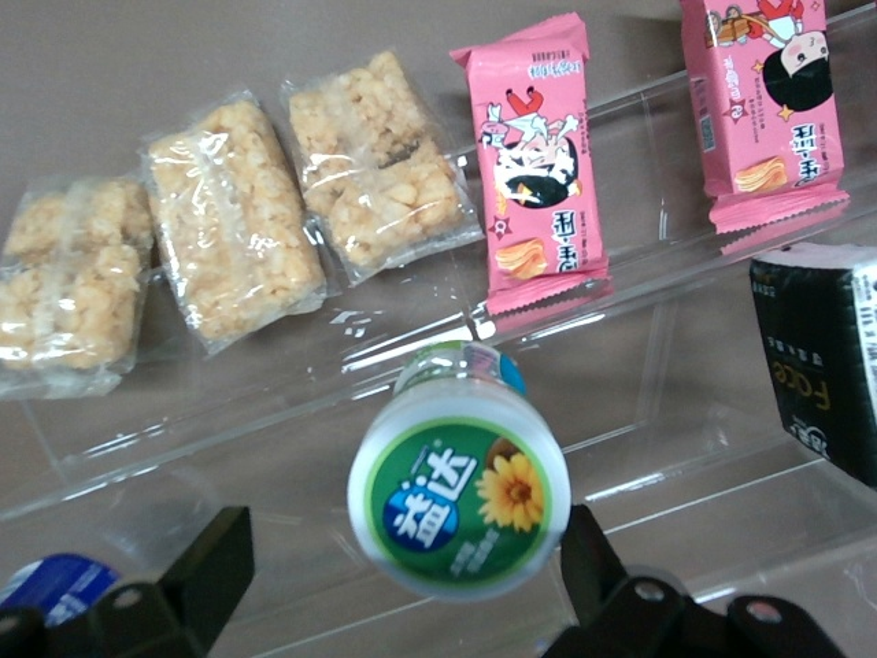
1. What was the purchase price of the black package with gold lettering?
The photo cannot show that.
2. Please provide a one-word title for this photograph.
Snacks
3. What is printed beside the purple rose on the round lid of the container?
The flower on the lid is yellow and resembles a sunflower or daisy rather than a purple rose, and white Chinese characters are printed beside it.
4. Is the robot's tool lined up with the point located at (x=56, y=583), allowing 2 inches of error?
No
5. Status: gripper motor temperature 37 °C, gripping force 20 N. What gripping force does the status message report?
20 N
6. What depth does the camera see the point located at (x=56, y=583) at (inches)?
7.8 inches.
